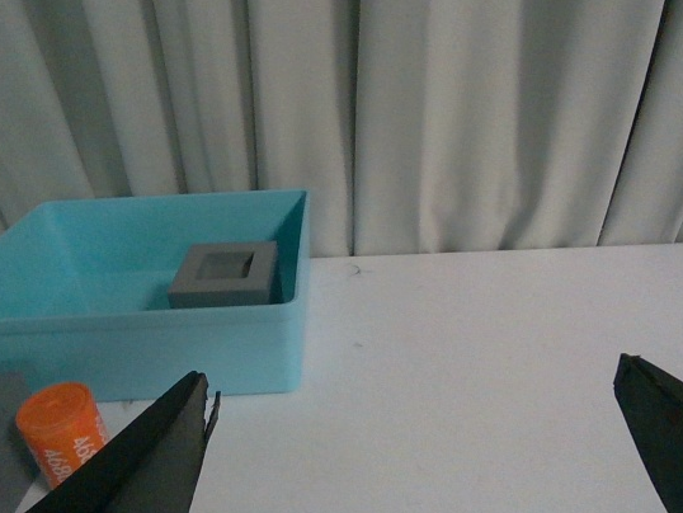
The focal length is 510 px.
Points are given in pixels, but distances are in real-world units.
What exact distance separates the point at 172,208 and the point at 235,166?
0.301 feet

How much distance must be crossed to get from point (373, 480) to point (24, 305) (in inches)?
16.37

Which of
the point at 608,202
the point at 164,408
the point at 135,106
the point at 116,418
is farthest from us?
the point at 608,202

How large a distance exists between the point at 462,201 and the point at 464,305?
14.1 cm

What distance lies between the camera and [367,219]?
2.049 feet

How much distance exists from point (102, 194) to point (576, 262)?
0.592 metres

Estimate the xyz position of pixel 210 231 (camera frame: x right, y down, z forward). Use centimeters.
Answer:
(-15.8, -3.0, 61.4)

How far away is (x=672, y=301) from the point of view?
0.543m

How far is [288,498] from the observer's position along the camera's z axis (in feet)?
1.185

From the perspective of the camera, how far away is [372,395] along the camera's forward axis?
444mm

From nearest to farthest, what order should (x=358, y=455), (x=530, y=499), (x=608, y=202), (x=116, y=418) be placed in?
(x=530, y=499) → (x=358, y=455) → (x=116, y=418) → (x=608, y=202)

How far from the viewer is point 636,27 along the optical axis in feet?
1.607

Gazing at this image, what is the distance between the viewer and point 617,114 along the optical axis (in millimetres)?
544

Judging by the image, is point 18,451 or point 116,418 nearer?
point 18,451

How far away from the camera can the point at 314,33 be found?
20.12 inches

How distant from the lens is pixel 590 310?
0.536 m

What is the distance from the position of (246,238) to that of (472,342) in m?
0.293

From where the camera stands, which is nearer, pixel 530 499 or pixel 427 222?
pixel 530 499

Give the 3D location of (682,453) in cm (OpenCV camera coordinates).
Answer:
(5.6, 3.3, 8.1)

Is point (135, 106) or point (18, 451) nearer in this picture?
point (18, 451)

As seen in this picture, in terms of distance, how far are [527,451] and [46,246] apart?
1.810 feet

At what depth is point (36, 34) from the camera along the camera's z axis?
20.56 inches

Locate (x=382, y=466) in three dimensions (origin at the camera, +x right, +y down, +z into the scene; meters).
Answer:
(0.031, 0.160, 0.381)
